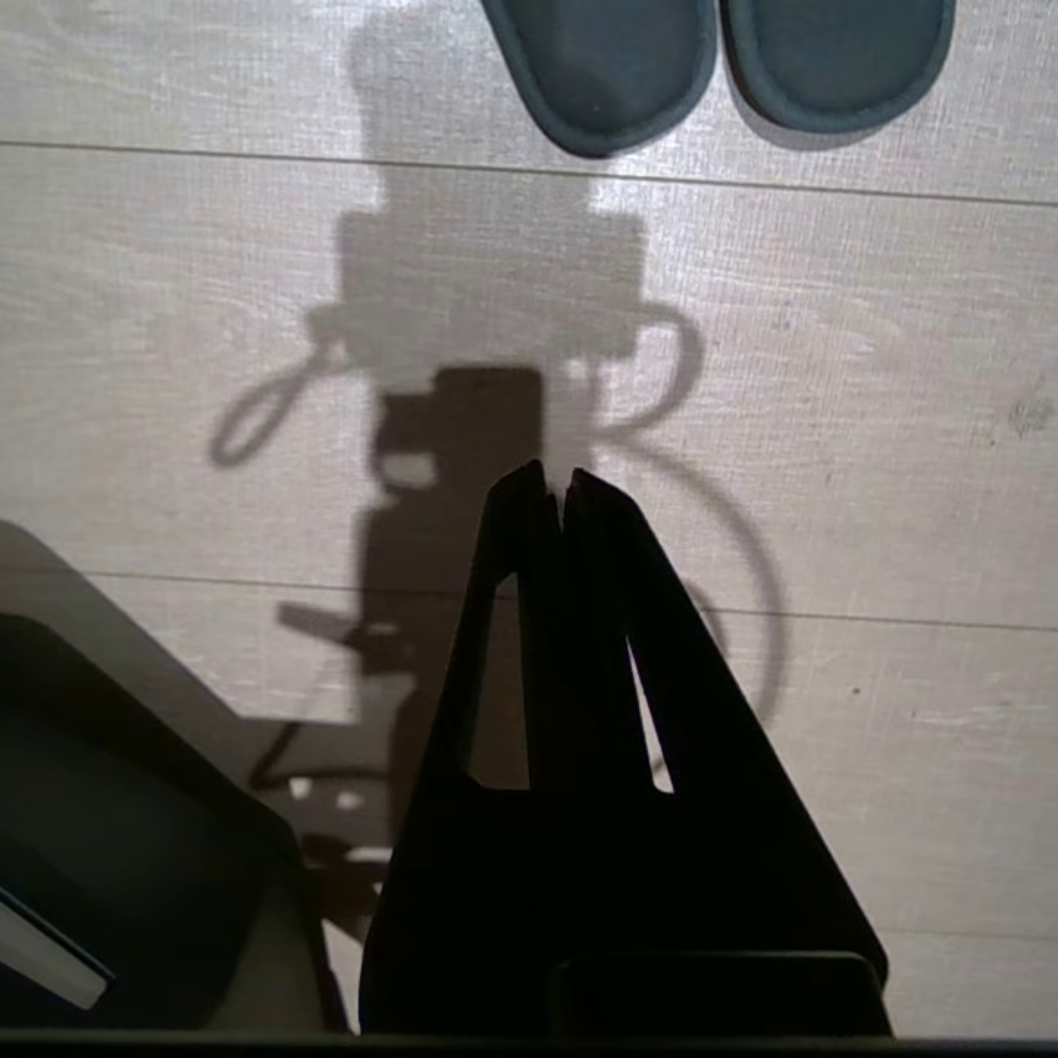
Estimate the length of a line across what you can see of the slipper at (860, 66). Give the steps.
True size ≈ 7.6 cm
Edge pixels: (731, 66), (941, 66)
Size in the image = 941 − 731 = 210 px
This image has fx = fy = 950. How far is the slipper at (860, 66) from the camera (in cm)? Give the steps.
Distance = focal length × true size / size in the image = 950 × 7.6 / 210 = 34.4 cm
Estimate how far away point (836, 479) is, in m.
0.44
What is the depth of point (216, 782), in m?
0.51
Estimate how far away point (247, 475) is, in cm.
44.7
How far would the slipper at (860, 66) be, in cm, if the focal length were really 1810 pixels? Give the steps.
Distance = focal length × true size / size in the image = 1810 × 7.6 / 210 = 65.5 cm
